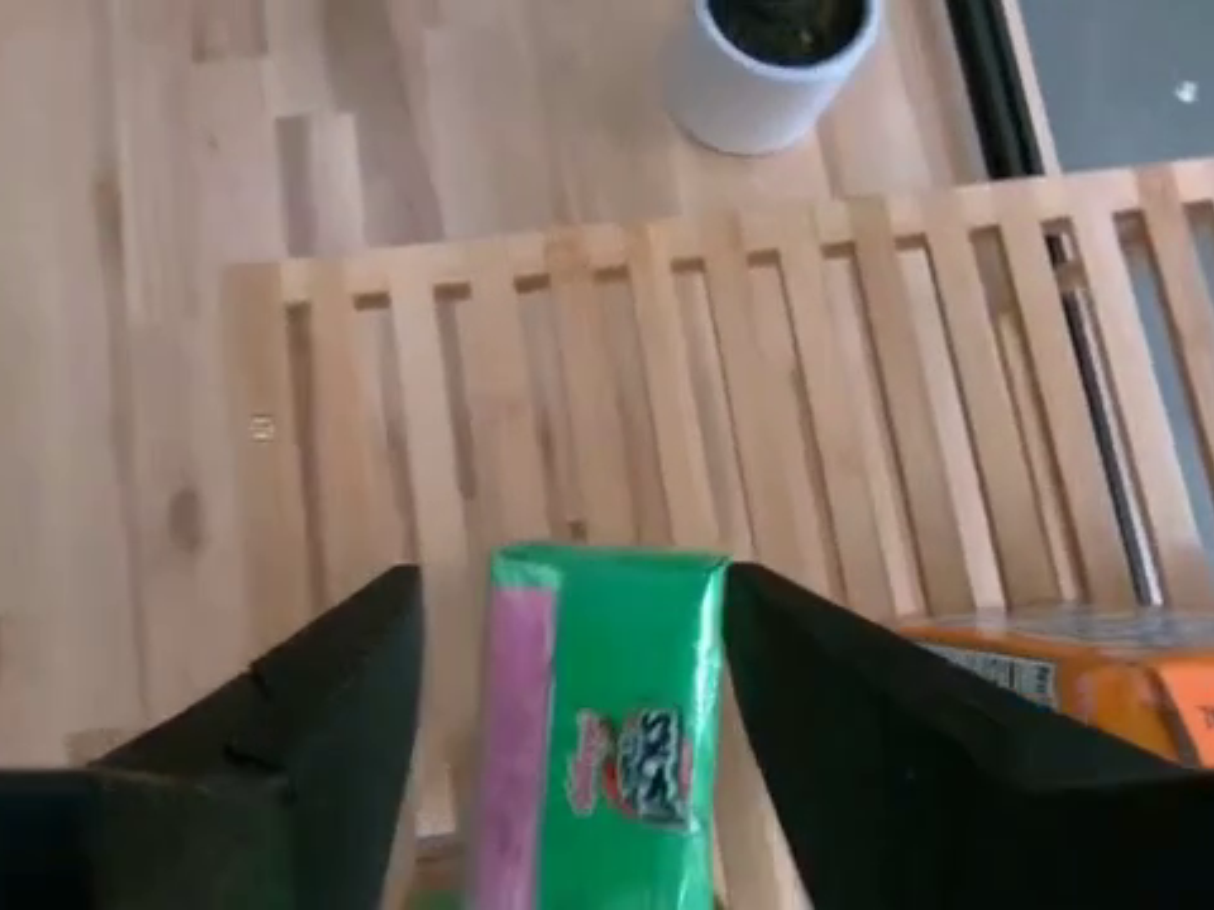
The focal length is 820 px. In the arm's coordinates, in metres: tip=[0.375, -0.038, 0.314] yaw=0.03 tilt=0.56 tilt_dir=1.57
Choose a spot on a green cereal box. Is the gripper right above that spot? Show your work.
Green cereal box: at (605, 721)
Spot straight below the gripper: (562, 600)
Error right in the image ≈ 0.007 m
Error up in the image ≈ -0.020 m
Image right, in the arm's axes = (cos(yaw), sin(yaw)) = (cos(0.03), sin(0.03)) = (1.000, 0.030)
Image up, in the arm's axes = (-sin(yaw), cos(yaw)) = (-0.030, 1.000)
Move = error right × image right + error up × image up = 0.007 × (1.000, 0.030) + (-0.020) × (-0.030, 1.000) = (0.008, -0.020) m
New position = tip + move = (0.375, -0.038) + (0.008, -0.020) = (0.383, -0.058) m
Distance to move = √(0.008² + (-0.020)²) = 0.022 m
Lined up (within 0.02 m)? 0.022 ≥ 0.02, so no
